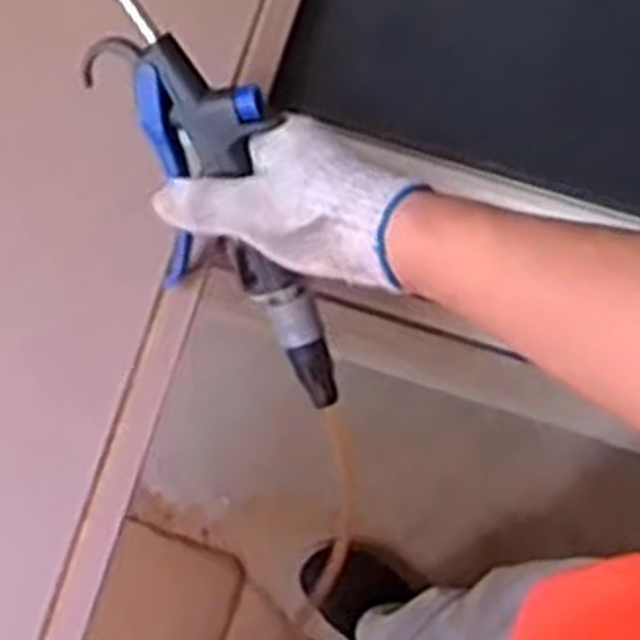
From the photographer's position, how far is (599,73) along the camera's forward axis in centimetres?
76.7

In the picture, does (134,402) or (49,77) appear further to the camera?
(49,77)

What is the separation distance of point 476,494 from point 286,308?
0.929 m

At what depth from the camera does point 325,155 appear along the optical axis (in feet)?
2.002

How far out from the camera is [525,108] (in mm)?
774

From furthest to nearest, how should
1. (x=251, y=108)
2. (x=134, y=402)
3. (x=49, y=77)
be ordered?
(x=49, y=77)
(x=134, y=402)
(x=251, y=108)

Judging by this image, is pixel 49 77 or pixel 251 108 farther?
pixel 49 77

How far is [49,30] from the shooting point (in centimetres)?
76.4

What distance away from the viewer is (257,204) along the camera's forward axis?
0.606 meters

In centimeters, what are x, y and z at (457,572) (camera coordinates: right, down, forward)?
(17.8, 33.0, 154.7)

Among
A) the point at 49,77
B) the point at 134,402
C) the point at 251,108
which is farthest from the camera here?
the point at 49,77

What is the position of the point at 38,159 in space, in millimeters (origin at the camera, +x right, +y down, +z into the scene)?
(-188, -107, 770)

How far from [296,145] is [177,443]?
98.1 cm

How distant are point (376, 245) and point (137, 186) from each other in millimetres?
262

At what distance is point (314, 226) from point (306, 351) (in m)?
0.106

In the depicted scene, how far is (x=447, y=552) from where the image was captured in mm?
1547

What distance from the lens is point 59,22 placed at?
76.4cm

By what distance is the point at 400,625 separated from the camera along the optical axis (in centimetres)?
134.4

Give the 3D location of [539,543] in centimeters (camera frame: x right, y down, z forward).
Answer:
(28.5, 29.0, 154.5)

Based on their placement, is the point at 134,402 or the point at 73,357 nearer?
the point at 134,402

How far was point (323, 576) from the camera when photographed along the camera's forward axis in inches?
58.72

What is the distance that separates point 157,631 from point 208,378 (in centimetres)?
32.8

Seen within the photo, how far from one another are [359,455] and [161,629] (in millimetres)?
332
